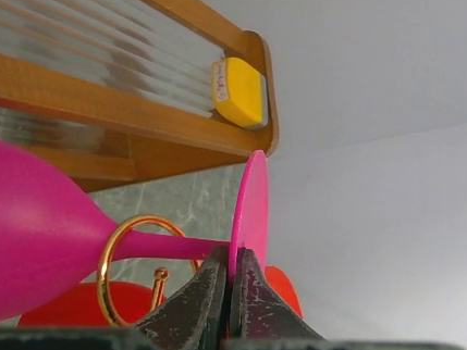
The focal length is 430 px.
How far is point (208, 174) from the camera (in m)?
0.818
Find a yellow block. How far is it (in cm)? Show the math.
Location: (238, 87)
Endpoints: (237, 57), (241, 127)
Apparent size = sqrt((241 - 237)^2 + (127 - 57)^2) = 70 px
Actual size: about 5.0 cm
Depth = focal length * actual size / apparent size = 430 * 5.0 / 70 = 30.7 cm
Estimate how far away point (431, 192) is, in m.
0.863
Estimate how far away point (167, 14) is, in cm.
27.2
